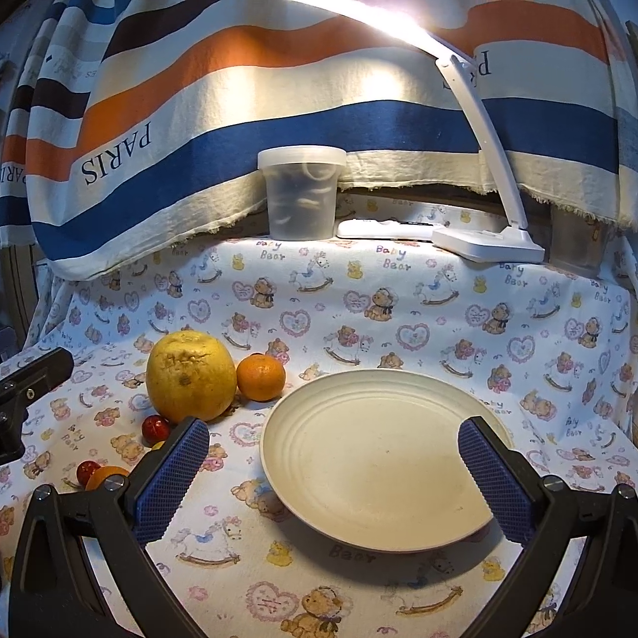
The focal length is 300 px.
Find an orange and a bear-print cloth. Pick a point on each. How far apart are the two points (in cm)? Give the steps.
Orange: pixel (259, 373), depth: about 27.3 cm
Bear-print cloth: pixel (540, 342), depth: about 28.8 cm
Difference across the image: about 30.7 cm
Depth difference = 28.8 - 27.3 = 1.5 cm
Total distance = sqrt(difference across the image^2 + depth difference^2) = sqrt(30.7^2 + 1.5^2) = 30.7 cm
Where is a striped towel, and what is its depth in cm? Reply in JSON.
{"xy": [144, 111], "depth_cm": 24.8}
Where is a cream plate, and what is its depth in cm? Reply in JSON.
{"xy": [359, 455], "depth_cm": 22.0}
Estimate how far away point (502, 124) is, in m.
0.23
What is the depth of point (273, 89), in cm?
28.7
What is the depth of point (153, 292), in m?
0.37
